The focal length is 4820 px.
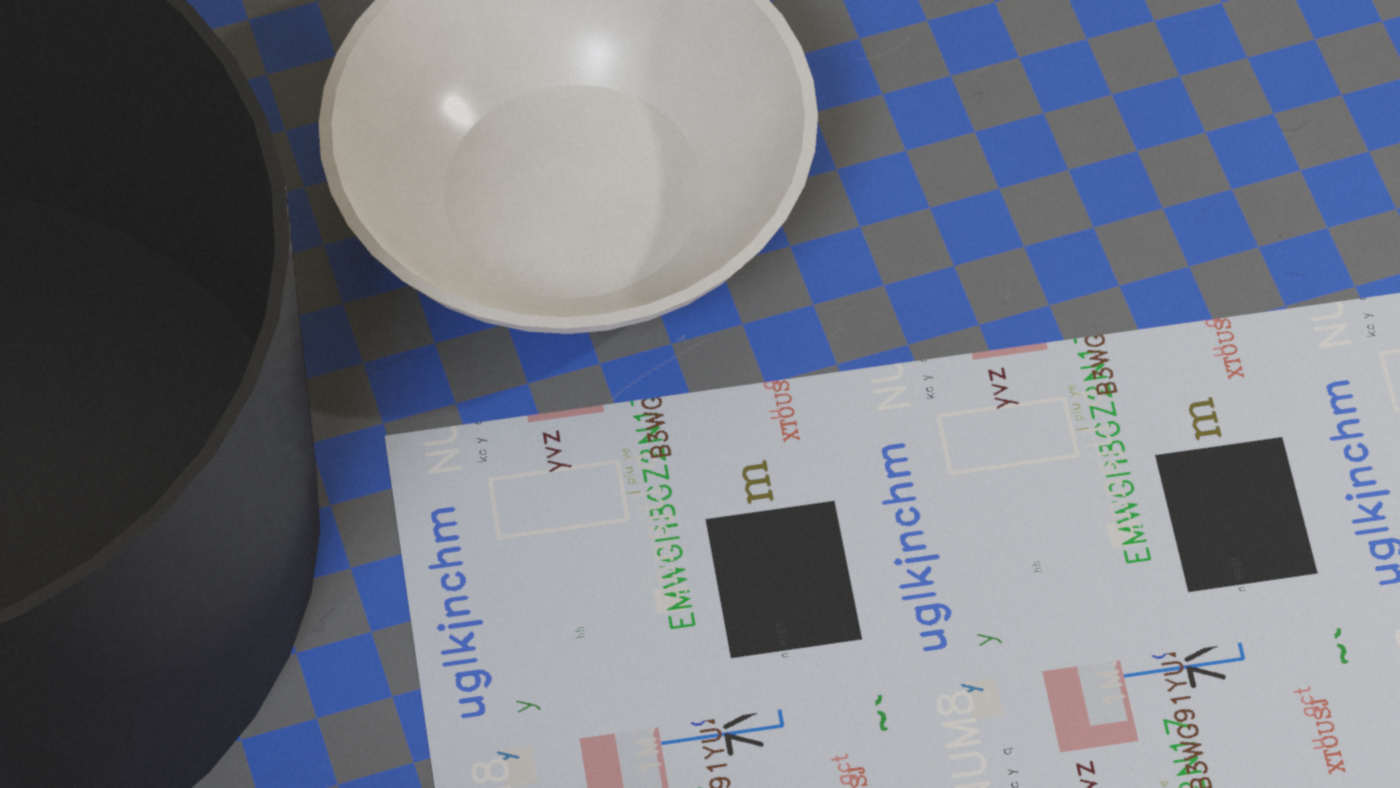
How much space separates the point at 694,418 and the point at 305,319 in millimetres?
96

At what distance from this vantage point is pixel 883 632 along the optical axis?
3.578ft

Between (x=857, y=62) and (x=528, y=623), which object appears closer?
(x=528, y=623)

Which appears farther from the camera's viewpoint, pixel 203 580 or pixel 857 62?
pixel 857 62

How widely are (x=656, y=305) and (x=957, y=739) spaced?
0.121 m

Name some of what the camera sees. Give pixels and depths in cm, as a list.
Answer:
- bowl (567, 150): 115.8 cm

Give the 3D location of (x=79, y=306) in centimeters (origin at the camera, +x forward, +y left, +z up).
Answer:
(113.7, 14.6, 2.1)

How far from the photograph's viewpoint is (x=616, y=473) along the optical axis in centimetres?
111.4

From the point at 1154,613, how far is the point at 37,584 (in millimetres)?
254

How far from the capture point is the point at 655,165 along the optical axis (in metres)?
1.156

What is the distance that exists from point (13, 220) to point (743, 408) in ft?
0.595

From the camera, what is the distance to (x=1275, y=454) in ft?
3.655

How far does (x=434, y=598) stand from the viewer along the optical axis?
1.097m

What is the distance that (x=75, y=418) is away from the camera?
1.120 metres

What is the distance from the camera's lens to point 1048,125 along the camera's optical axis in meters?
1.165

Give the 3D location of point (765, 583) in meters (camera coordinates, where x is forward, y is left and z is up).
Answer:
(1.098, -0.015, -0.043)

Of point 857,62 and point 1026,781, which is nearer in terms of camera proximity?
point 1026,781

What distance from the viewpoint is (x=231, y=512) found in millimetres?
1009
